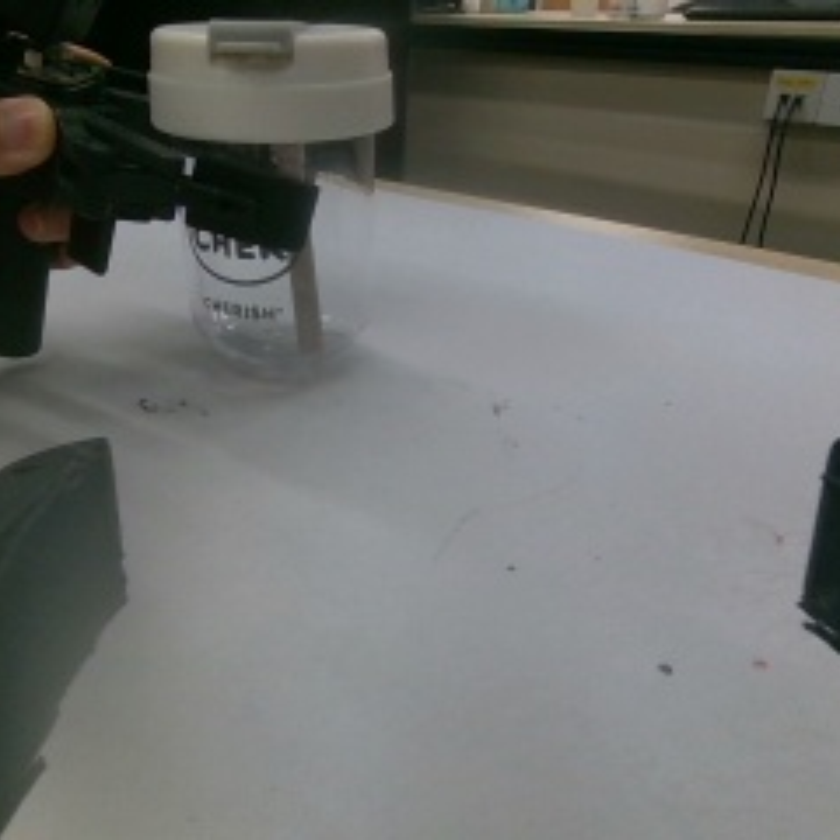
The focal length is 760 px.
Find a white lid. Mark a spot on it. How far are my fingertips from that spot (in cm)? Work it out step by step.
Where the fingertips would meet: pixel (454, 463), depth ≈ 11.2 cm
White lid: pixel (253, 78), depth ≈ 23.2 cm
Ahead = object depth - fingertip depth = 23.2 - 11.2 = 12.0 cm
Right of the fingertips ≈ -5.2 cm
Down from the fingertips ≈ -11.1 cm
Total distance = sqrt(ahead^2 + right^2 + down^2) = sqrt(12.0^2 + (-5.2)^2 + (-11.1)^2) = 17.2 cm
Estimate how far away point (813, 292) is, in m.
0.383
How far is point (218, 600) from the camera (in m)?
0.196
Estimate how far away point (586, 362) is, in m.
0.318
